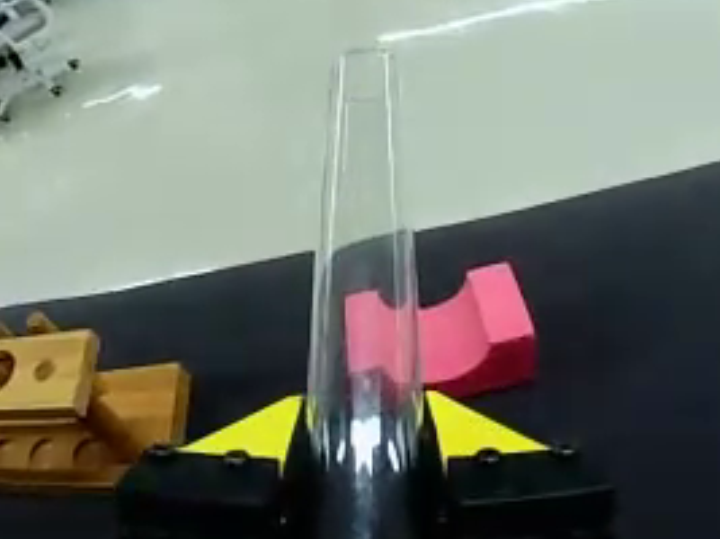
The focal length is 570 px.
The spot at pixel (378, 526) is 4.7 inches above the tabletop.
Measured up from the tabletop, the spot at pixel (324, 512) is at 4.8 inches.
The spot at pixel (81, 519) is 0.0 inches above the tabletop.
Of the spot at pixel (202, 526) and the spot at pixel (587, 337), the spot at pixel (587, 337) is lower.
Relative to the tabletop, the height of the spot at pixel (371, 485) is 4.8 inches.
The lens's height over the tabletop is 8.9 inches.
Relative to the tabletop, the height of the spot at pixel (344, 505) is 4.8 inches.
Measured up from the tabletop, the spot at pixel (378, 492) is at 4.8 inches.
